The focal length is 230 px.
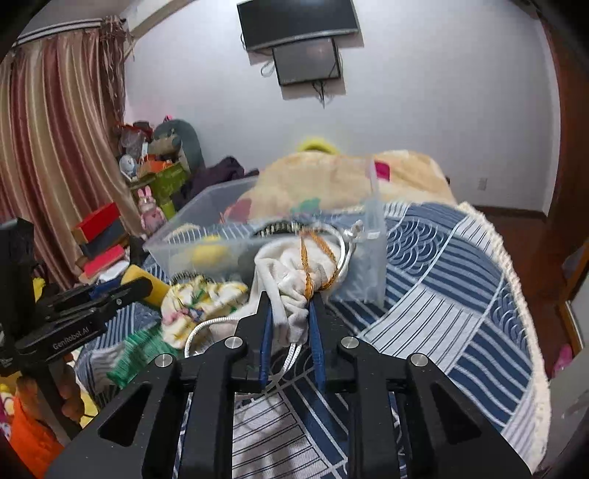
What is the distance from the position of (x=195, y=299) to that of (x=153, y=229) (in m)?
1.015

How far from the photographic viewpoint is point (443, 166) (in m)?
1.256

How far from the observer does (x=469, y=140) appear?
1064 mm

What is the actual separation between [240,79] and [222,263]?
1610mm

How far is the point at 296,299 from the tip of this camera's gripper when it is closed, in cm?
1.9

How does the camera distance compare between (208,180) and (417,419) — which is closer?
(417,419)

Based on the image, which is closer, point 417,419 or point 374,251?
point 417,419

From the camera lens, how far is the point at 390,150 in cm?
132.3

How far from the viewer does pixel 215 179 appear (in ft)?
2.453

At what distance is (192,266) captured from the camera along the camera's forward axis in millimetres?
220

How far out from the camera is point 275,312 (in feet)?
0.341

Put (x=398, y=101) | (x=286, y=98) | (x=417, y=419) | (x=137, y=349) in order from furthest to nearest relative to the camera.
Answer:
1. (x=286, y=98)
2. (x=398, y=101)
3. (x=137, y=349)
4. (x=417, y=419)

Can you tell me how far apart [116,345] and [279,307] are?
0.262 metres

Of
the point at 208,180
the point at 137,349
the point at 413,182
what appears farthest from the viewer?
the point at 208,180

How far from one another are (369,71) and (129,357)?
1616mm

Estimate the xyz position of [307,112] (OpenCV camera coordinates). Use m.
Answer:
(0.132, -0.874, 1.327)

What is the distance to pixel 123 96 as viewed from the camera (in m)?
1.384

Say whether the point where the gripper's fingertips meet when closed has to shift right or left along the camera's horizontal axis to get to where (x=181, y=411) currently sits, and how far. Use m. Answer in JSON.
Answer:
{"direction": "left", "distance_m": 0.038}

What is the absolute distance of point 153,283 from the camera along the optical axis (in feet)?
0.614

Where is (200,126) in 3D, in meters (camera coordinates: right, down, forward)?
(-0.692, -0.939, 1.540)

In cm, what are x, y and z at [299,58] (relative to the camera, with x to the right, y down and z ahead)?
(7.0, -113.9, 104.6)

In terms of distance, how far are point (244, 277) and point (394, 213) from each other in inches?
8.01

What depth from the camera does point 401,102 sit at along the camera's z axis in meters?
1.106

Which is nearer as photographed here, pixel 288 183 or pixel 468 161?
pixel 288 183

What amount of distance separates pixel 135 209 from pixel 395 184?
1.795 metres

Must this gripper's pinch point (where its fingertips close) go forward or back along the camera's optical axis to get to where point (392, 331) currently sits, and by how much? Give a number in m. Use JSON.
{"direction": "forward", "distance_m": 0.026}

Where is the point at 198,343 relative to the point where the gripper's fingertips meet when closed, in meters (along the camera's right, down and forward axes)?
(-0.064, 0.033, 0.012)
